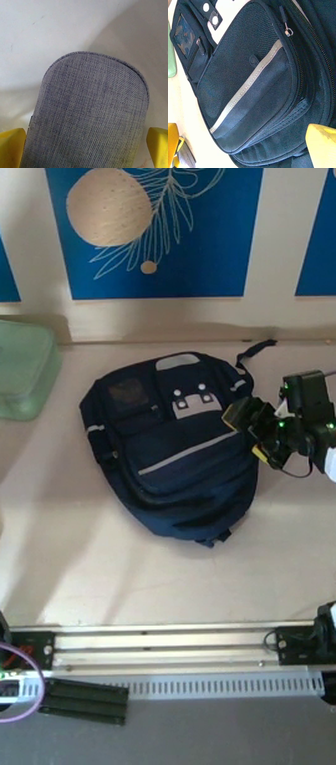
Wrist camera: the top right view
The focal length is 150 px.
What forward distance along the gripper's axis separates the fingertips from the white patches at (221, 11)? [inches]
7.7 in more.
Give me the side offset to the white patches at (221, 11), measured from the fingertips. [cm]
Roughly 3.4 cm left.
